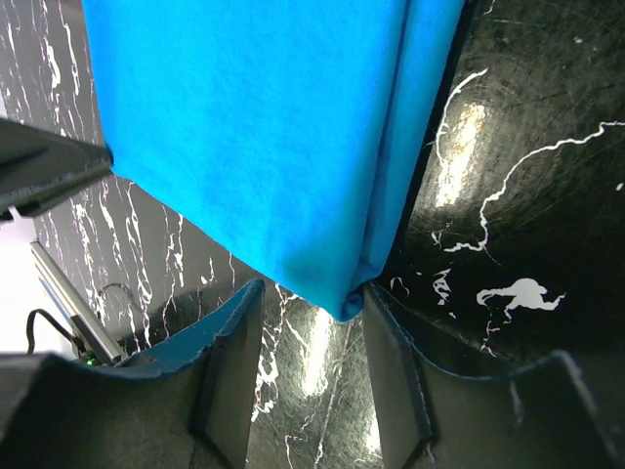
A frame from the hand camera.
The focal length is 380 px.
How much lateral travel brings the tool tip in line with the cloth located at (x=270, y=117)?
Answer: 15 millimetres left.
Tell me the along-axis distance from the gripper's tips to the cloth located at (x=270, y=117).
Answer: About 42 millimetres.
